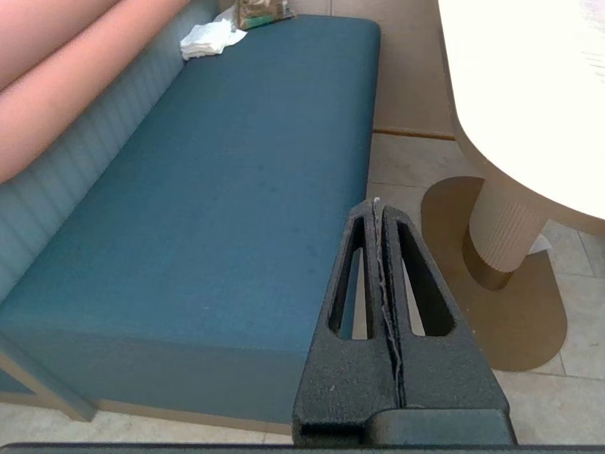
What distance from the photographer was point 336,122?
96.6 cm

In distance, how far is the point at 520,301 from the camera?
47.77 inches

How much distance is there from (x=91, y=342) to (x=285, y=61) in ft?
2.887

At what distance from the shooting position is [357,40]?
1293 millimetres

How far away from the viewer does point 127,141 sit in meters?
0.942

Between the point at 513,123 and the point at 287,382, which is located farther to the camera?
the point at 287,382

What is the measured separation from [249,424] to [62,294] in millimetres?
464

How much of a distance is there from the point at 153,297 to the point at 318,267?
25.8 centimetres

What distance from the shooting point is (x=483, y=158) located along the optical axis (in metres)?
0.377

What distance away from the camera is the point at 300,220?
0.751 metres

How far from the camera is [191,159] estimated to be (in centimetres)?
88.6

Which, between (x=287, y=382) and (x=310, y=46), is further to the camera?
(x=310, y=46)

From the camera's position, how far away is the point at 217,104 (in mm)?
1032

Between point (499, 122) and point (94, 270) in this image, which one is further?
point (94, 270)

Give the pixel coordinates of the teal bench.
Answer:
(235, 188)

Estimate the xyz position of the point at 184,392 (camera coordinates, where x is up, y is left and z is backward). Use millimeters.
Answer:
(-307, 216, -784)

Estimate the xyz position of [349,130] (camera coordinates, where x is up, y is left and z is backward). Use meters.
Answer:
(0.220, -0.110, -0.945)

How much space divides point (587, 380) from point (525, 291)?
0.295 m
